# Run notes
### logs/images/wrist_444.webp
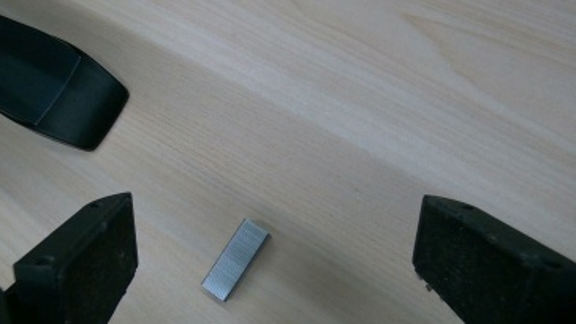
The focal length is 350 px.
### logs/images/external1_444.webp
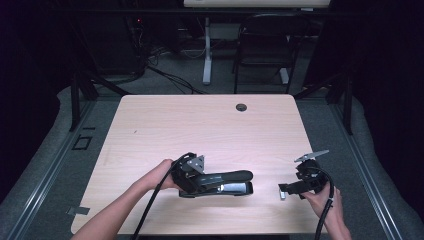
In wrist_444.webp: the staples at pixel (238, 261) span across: 13 millimeters
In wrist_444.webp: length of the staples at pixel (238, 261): 33 millimeters
